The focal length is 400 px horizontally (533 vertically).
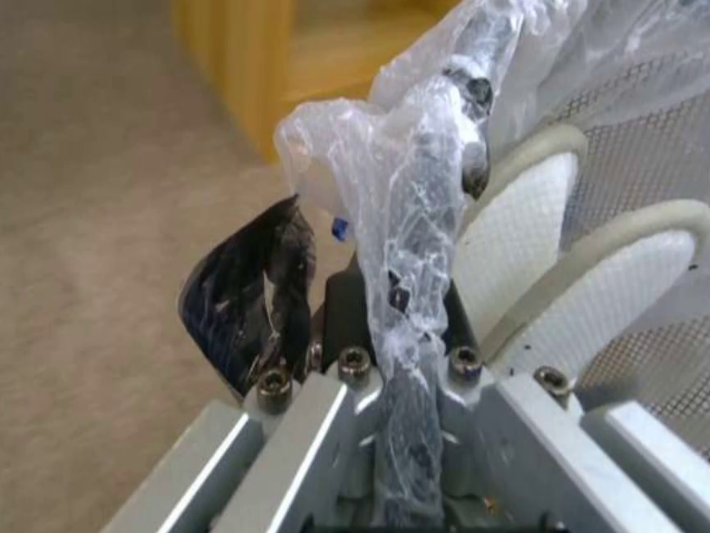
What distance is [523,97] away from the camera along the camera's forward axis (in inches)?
5.06

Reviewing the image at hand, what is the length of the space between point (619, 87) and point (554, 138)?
0.093 feet

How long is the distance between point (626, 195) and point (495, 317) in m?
0.075

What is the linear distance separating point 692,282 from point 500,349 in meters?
0.103

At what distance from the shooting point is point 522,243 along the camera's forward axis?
14.6 cm

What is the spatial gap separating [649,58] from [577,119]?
25 millimetres

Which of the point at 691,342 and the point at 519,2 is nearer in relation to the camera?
the point at 519,2

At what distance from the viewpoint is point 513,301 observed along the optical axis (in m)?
0.149

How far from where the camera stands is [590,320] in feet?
0.477

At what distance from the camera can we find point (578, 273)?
0.455 ft

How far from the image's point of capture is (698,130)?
0.151 m

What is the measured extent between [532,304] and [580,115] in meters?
0.055

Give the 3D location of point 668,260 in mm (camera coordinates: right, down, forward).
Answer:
(114, -2, 145)

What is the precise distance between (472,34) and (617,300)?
9.4cm

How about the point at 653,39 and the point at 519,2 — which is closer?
the point at 519,2

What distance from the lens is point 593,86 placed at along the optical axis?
14.1cm

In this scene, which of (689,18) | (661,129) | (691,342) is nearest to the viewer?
(689,18)

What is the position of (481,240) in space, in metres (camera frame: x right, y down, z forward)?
(0.045, -0.007, 0.142)

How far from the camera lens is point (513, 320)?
0.145 m

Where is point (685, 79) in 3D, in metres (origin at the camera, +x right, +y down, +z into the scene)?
(0.116, -0.049, 0.141)

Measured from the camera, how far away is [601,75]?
13.9 cm

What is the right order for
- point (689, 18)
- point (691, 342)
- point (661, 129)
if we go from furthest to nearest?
point (691, 342) → point (661, 129) → point (689, 18)

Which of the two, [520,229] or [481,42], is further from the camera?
[520,229]
